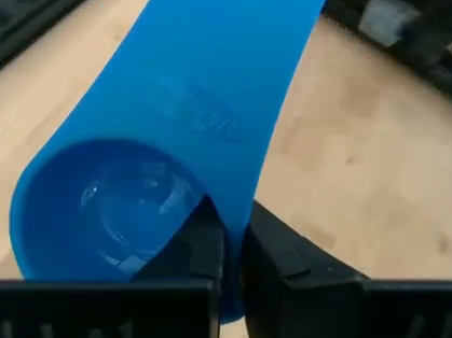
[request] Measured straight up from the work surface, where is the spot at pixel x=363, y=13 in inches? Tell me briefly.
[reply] Its height is 0.9 inches.
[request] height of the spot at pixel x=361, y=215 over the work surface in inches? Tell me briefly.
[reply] It's 0.0 inches up.
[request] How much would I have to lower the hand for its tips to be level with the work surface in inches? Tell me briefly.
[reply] The drop is 7.3 inches.
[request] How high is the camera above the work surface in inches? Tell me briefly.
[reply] The camera is at 11.3 inches.
